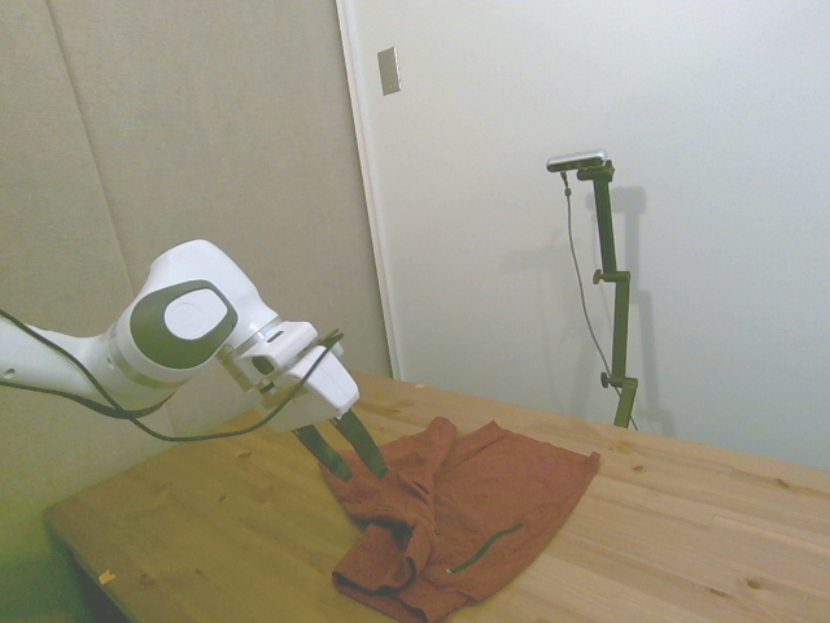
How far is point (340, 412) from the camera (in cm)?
58.8
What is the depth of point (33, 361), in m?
0.490
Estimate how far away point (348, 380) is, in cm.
56.7
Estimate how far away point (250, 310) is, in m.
0.590
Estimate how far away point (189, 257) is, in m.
0.567
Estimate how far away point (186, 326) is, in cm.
49.7
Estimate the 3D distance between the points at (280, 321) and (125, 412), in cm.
19.2
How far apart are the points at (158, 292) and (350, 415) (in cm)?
24.8
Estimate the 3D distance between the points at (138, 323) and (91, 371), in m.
0.098
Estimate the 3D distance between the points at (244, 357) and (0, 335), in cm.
22.0
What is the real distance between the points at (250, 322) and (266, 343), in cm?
3.2
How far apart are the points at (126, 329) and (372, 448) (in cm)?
29.9
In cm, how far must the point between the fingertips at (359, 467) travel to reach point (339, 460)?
4.3
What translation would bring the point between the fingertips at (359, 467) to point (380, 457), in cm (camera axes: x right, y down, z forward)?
2.9, -2.3, -3.2
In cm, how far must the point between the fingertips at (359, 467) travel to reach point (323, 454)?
5.5
